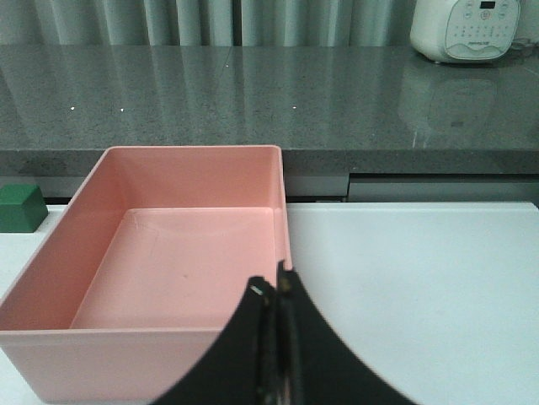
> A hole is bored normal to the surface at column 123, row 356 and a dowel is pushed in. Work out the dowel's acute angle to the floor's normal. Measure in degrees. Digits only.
86
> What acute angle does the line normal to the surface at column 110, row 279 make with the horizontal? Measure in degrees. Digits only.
90
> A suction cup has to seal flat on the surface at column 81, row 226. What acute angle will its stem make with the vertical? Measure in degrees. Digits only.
87
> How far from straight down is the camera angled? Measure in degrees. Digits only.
56
